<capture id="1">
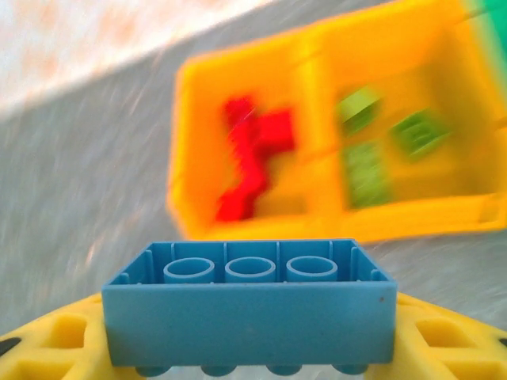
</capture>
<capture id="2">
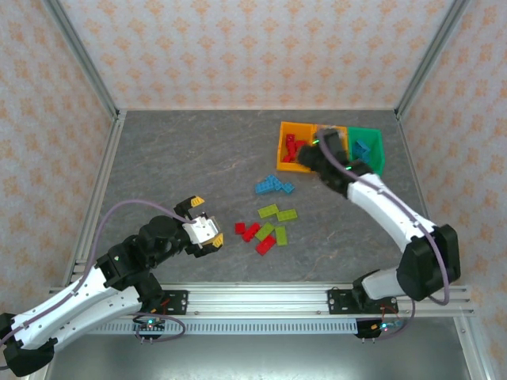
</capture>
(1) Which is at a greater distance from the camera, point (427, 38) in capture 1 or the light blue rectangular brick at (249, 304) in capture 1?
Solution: Point (427, 38) in capture 1
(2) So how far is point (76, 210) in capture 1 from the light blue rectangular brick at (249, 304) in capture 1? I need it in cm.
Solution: 40.0 cm
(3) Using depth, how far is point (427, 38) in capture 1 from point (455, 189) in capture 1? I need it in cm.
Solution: 13.2 cm
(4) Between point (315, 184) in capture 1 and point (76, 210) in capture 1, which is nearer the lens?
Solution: Point (315, 184) in capture 1
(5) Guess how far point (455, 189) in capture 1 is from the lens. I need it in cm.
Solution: 25.3 cm
